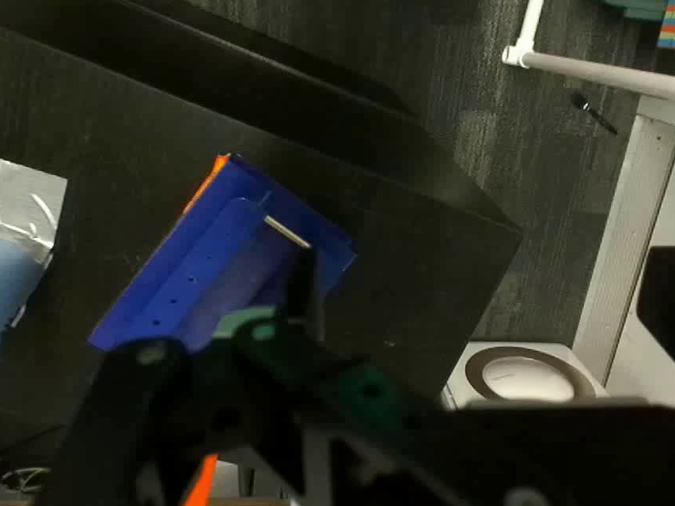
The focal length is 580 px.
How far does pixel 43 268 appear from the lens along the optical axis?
458 mm

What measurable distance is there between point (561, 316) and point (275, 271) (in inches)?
48.13

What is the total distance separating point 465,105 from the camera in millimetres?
1295

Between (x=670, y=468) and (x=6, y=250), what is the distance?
1.479 feet

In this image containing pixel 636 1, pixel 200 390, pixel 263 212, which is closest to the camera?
pixel 200 390

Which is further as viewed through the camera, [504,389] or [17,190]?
[504,389]

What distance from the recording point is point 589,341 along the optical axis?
1458mm

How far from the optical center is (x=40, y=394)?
497 millimetres

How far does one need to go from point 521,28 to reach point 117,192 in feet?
3.527

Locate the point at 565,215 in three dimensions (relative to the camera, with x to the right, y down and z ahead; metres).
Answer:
(0.562, -0.093, 1.385)

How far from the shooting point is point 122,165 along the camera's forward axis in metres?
0.437

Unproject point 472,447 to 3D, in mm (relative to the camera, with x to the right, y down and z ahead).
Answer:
(18, 26, 75)

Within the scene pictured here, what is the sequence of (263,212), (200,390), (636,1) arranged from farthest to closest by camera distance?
(636,1) → (263,212) → (200,390)

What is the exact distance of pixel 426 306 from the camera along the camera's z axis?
482 millimetres

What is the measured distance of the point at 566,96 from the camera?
4.234 feet

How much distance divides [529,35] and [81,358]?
110.7 cm

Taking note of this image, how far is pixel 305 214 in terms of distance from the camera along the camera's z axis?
0.433m

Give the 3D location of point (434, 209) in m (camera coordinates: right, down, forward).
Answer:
(0.078, -0.034, 0.457)

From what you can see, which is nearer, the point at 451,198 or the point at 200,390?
the point at 200,390

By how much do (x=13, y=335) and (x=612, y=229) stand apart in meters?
1.338

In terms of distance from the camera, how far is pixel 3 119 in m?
0.427

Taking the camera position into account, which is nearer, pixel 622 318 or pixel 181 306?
pixel 181 306

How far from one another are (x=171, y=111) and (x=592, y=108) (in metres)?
1.141
